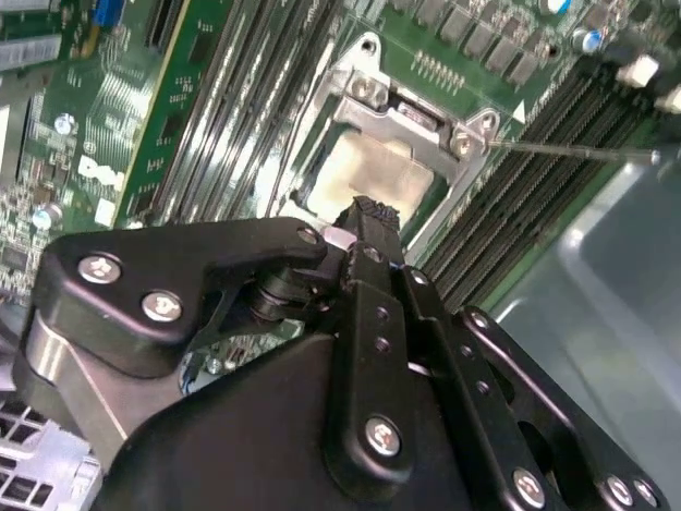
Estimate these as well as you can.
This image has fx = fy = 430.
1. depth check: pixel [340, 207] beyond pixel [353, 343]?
Yes
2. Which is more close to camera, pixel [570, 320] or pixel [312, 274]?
That would be pixel [312, 274].
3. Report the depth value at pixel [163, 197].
Around 18.5 cm.
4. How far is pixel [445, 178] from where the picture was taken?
It's about 18.0 cm away.
